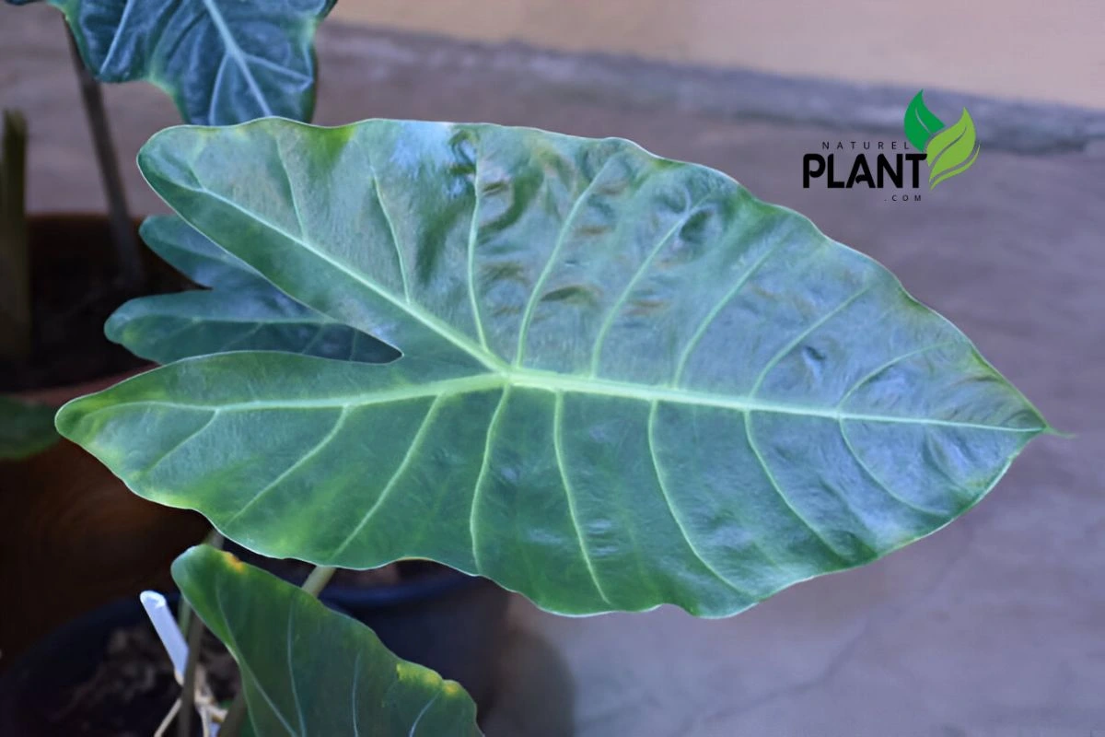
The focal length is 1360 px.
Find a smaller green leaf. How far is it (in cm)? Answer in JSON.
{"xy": [226, 309], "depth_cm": 56.2}
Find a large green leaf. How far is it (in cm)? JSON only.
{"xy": [556, 372], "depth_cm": 49.2}
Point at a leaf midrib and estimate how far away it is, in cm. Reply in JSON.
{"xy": [576, 389], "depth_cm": 48.9}
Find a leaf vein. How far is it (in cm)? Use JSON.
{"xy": [568, 492], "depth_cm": 47.5}
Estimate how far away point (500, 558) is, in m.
0.462
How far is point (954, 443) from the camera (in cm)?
43.3
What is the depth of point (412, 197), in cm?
47.8
